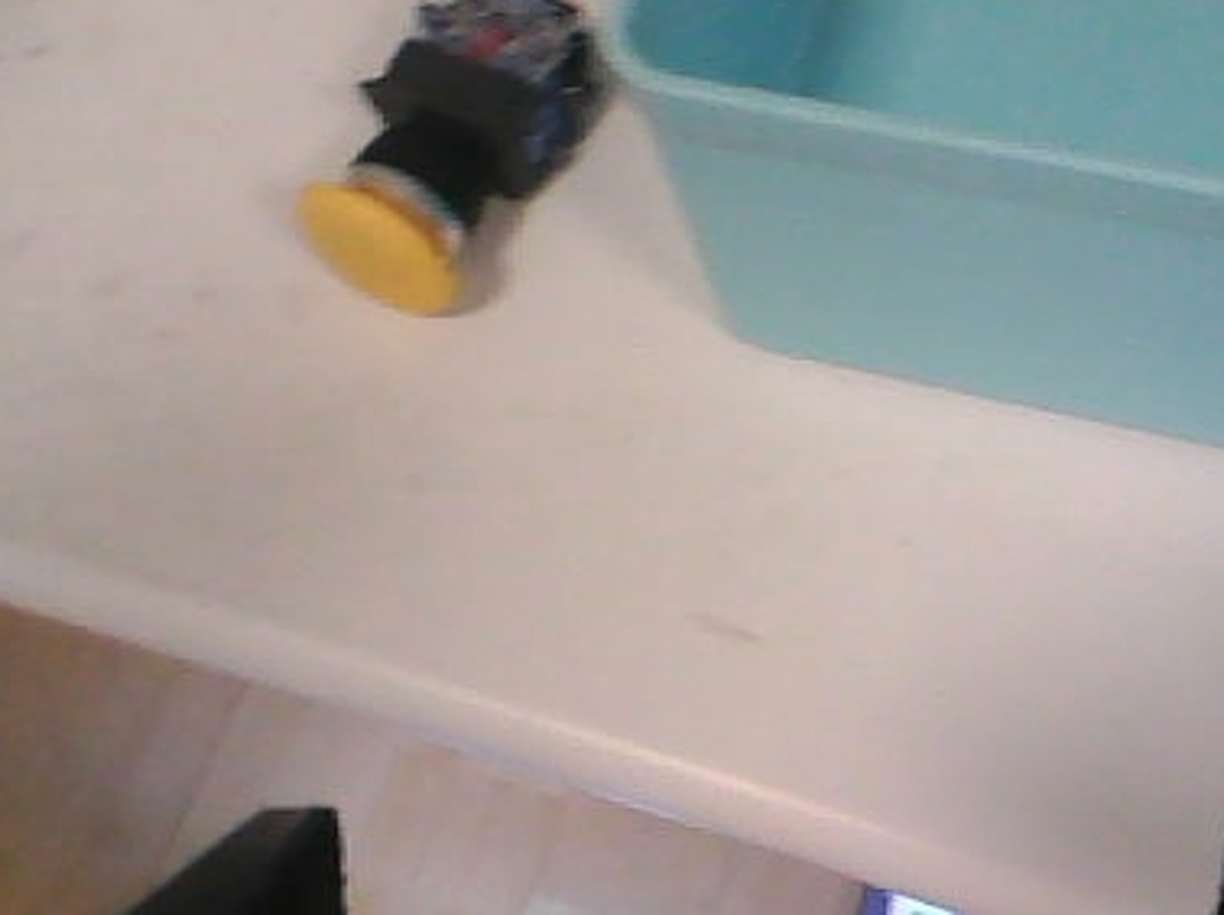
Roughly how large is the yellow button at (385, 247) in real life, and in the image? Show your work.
Physical span ~ 3.8 cm
Endpoints: (310, 189), (453, 301)
Span in the image = sqrt((453 - 310)**2 + (301 - 189)**2) = 182 px
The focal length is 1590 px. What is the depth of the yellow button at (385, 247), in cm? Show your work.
Distance = focal length * physical span / span in the image = 1590 * 3.8 / 182 = 33.2 cm
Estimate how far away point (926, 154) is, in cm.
26.5
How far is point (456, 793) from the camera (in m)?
1.077
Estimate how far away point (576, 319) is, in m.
0.369
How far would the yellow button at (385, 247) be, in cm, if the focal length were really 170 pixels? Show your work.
Distance = focal length * physical span / span in the image = 170 * 3.8 / 182 = 3.5 cm
